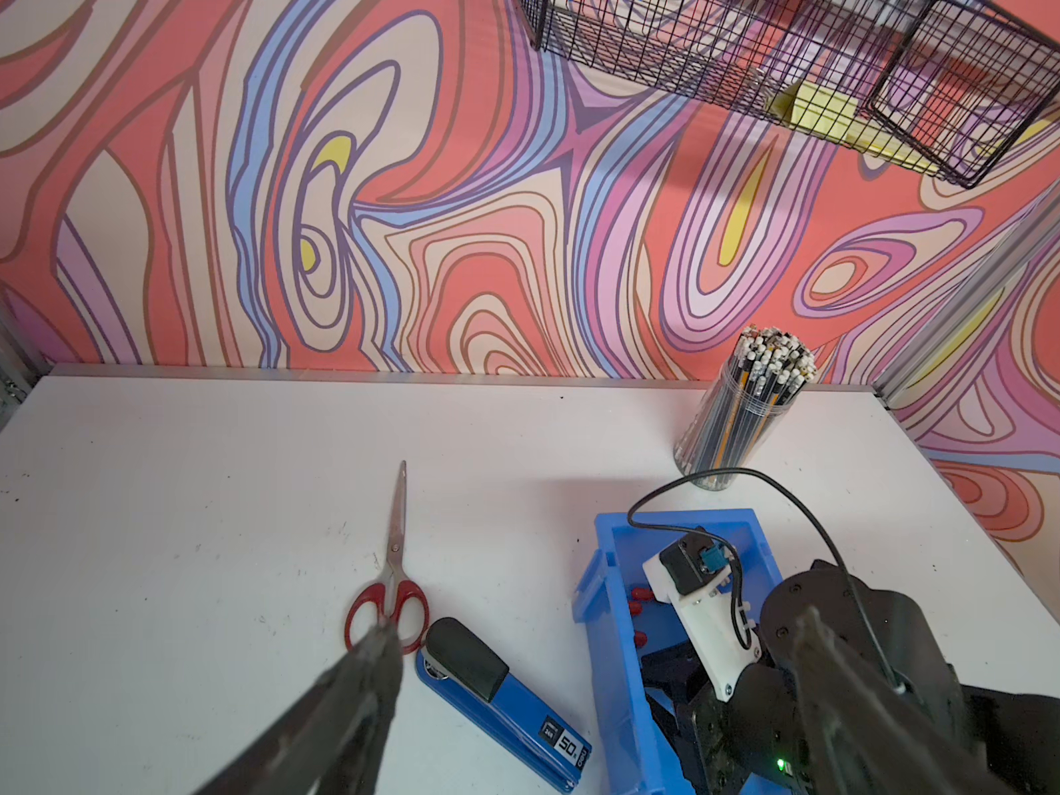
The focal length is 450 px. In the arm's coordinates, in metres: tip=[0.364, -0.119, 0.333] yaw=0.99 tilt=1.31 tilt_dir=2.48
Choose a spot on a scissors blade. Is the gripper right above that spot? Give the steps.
Scissors blade: at (401, 481)
Going straight down, the gripper lands: below the picture
Error right in the picture ≈ -0.111 m
Error up in the picture ≈ 0.248 m
Picture right, in the arm's axes = (cos(yaw), sin(yaw)) = (cos(0.99), sin(0.99)) = (0.549, 0.836)
Picture up, in the arm's axes = (-sin(yaw), cos(yaw)) = (-0.836, 0.549)
Move = error right · picture right + error up · picture up = -0.111 · (0.549, 0.836) + 0.248 · (-0.836, 0.549) = (-0.268, 0.043) m
Goal = tip + move = (0.364, -0.119) + (-0.268, 0.043) = (0.096, -0.076) m
Length of the move = √((-0.268)² + 0.043²) = 0.271 m
Lined up (within 0.02 m)? 0.271 ≥ 0.02, so no
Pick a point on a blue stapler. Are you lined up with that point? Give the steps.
Blue stapler: at (464, 670)
Going straight down, the gripper lands: below the picture
Error right in the picture ≈ -0.017 m
Error up in the picture ≈ 0.074 m
Picture right, in the arm's axes = (cos(yaw), sin(yaw)) = (cos(0.99), sin(0.99)) = (0.549, 0.836)
Picture up, in the arm's axes = (-sin(yaw), cos(yaw)) = (-0.836, 0.549)
Move = error right · picture right + error up · picture up = -0.017 · (0.549, 0.836) + 0.074 · (-0.836, 0.549) = (-0.071, 0.026) m
Goal = tip + move = (0.364, -0.119) + (-0.071, 0.026) = (0.293, -0.093) m
Length of the move = √((-0.071)² + 0.026²) = 0.076 m
Lined up (within 0.02 m)? 0.076 ≥ 0.02, so no
